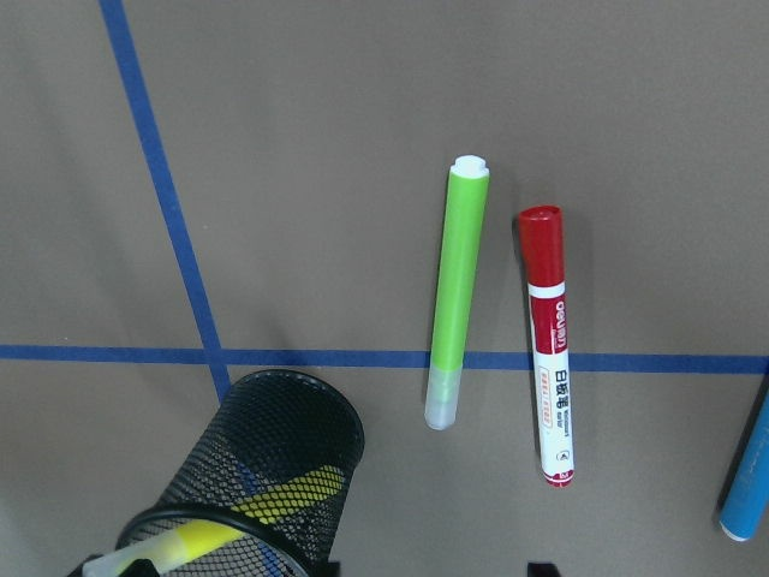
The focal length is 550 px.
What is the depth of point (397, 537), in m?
0.33
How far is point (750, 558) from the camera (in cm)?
29.2
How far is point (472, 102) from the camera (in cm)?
21.3
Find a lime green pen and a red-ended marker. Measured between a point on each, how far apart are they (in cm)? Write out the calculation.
Lime green pen: at (469, 174), depth ~ 21.6 cm
Red-ended marker: at (541, 225), depth ~ 21.9 cm
Gap in the image plane ~ 3.5 cm
Depth gap = 21.9 - 21.6 = 0.3 cm
Total distance = sqrt(gap in the image plane**2 + depth gap**2) = sqrt(3.5**2 + 0.3**2) = 3.5 cm
